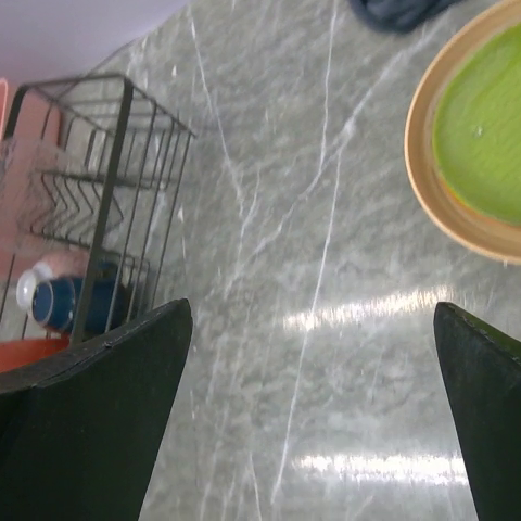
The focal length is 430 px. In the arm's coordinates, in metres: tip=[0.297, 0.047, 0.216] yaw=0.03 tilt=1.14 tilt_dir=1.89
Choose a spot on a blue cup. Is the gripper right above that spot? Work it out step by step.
Blue cup: pixel (54, 299)
Going straight down, the gripper lands at: (467, 324)
Offset right in the image ≈ -0.388 m
Offset up in the image ≈ 0.028 m
Image right, in the arm's axes = (cos(yaw), sin(yaw)) = (cos(0.03), sin(0.03)) = (1.000, 0.030)
Image up, in the arm's axes = (-sin(yaw), cos(yaw)) = (-0.030, 1.000)
Move = offset right × image right + offset up × image up = -0.388 × (1.000, 0.030) + 0.028 × (-0.030, 1.000) = (-0.389, 0.016) m
Goal = tip + move = (0.297, 0.047) + (-0.389, 0.016) = (-0.092, 0.063) m
Length of the move = √((-0.389)² + 0.016²) = 0.389 m
Lined up (within 0.02 m)? 0.389 ≥ 0.02, so no
